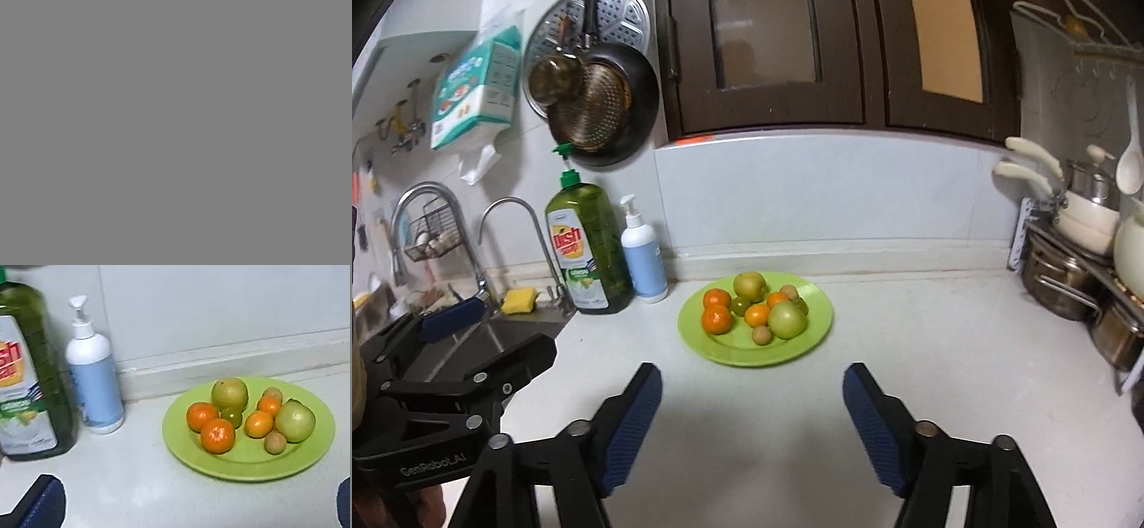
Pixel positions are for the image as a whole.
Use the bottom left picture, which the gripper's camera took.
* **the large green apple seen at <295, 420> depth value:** 40.8 centimetres
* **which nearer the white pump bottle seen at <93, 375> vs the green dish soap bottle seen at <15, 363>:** the green dish soap bottle
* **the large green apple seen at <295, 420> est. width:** 4.9 centimetres
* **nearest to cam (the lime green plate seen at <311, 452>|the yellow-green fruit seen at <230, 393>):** the lime green plate
